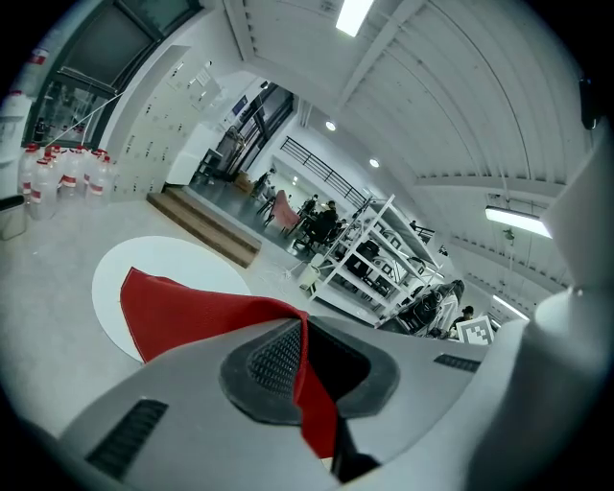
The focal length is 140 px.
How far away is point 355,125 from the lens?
1851 mm

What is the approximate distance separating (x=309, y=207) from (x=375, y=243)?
2933 mm

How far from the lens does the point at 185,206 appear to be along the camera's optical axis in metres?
1.698

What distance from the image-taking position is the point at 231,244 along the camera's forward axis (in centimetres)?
185.3

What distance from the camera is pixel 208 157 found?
257.0 cm

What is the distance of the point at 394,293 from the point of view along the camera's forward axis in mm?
2849

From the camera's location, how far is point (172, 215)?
4.730 ft

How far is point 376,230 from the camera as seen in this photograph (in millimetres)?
1874

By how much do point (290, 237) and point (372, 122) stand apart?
2.832m

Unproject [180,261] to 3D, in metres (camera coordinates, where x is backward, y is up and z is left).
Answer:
(-0.405, -0.050, 0.414)

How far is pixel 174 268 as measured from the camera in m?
0.365

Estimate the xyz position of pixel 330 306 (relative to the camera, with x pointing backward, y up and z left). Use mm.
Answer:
(-2344, -1025, -469)

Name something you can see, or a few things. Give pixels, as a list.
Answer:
- red tablecloth (187, 313)
- table (154, 259)

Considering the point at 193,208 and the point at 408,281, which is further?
the point at 408,281

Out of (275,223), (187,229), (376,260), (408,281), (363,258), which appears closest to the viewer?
(187,229)

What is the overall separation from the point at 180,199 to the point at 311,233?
100.91 inches

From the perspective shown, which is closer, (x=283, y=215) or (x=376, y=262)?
(x=376, y=262)

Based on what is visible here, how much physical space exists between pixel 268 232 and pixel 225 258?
1.166m
